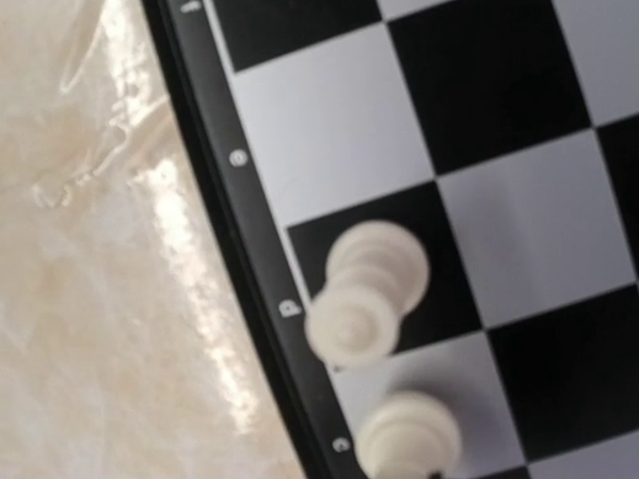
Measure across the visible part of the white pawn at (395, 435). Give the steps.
True span ≈ 1.9 cm
Opposite edges: (357, 435), (461, 435)
Span in pixels = 461 - 357 = 104 px
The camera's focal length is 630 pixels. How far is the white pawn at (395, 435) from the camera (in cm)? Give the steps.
Depth = focal length × true span / span in pixels = 630 × 1.9 / 104 = 11.5 cm
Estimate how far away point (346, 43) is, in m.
0.12
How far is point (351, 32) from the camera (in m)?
0.12
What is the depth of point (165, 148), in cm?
14.1
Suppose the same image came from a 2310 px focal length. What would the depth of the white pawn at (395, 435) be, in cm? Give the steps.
Depth = focal length × true span / span in pixels = 2310 × 1.9 / 104 = 42.2 cm
